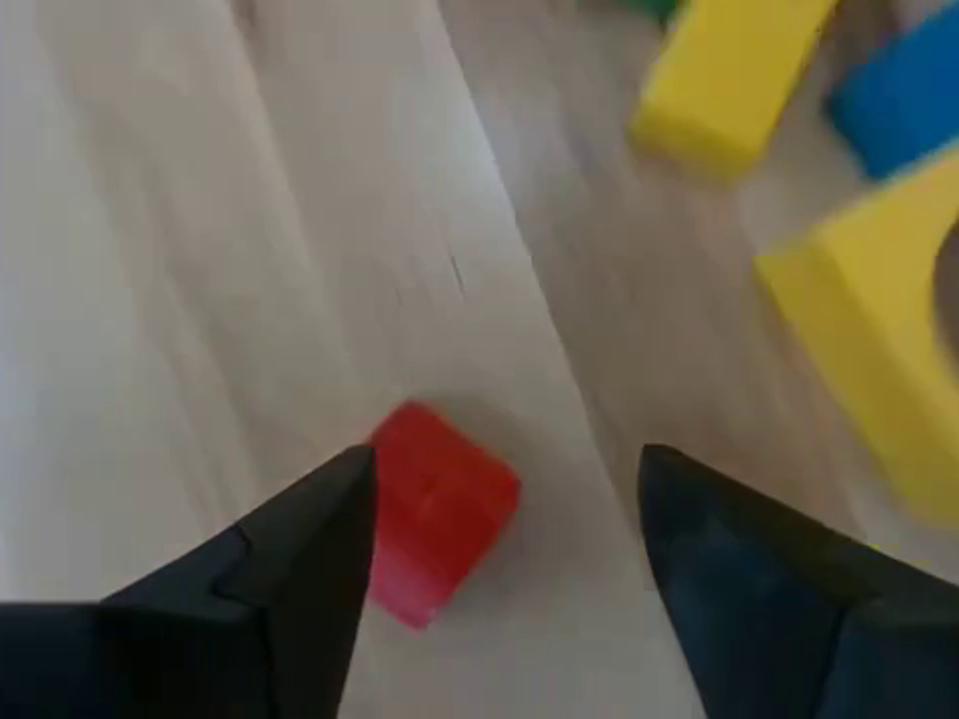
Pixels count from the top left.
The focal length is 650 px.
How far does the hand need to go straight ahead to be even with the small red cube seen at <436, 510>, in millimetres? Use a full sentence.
The forward distance from the fingertips along the tool axis to the small red cube seen at <436, 510> is 11 mm.
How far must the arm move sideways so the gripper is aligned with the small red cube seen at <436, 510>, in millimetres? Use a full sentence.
The sideways correction needed to align the end effector with the small red cube seen at <436, 510> is 14 mm to the left.
